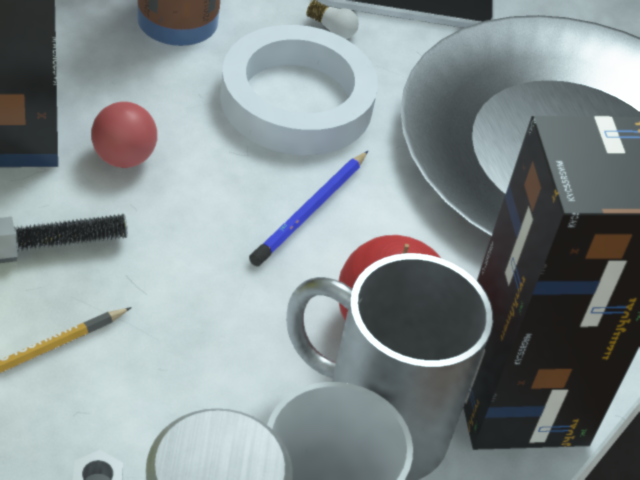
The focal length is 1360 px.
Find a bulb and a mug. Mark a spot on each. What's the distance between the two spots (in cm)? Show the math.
Bulb: at (334, 19), depth ≈ 99.2 cm
Mug: at (412, 326), depth ≈ 76.3 cm
Gap in the image plane ≈ 21.3 cm
Depth gap = 99.2 − 76.3 = 22.9 cm
Total distance = √(gap in the image plane² + depth gap²) = √(21.3² + 22.9²) = 31.3 cm
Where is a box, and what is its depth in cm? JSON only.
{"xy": [560, 286], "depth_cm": 67.1}
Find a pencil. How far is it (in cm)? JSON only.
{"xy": [305, 211], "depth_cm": 87.3}
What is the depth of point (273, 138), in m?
0.91
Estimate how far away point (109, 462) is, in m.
0.73
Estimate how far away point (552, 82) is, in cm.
99.8
